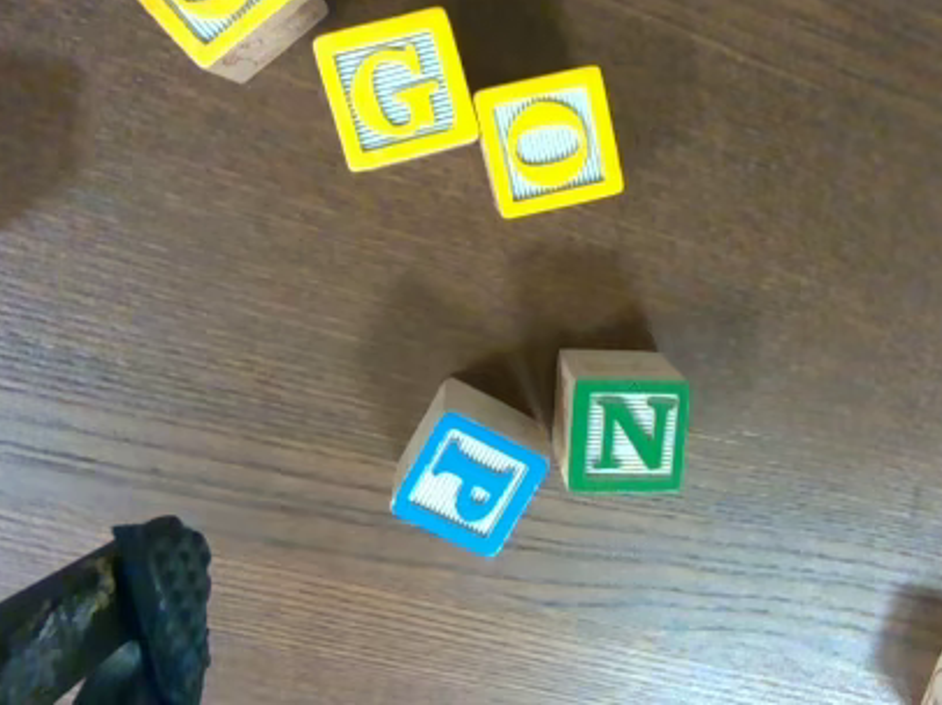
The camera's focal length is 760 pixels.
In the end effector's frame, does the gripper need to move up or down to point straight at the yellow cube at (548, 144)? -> up
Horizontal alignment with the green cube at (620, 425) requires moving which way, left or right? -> right
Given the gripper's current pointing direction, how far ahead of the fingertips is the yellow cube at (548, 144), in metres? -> approximately 0.101 m
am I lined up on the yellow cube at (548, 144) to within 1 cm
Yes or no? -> no
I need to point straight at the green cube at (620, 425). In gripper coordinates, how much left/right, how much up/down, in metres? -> 0.011 m to the right, 0.042 m down
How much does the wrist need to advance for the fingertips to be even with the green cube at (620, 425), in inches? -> approximately 3.3 in
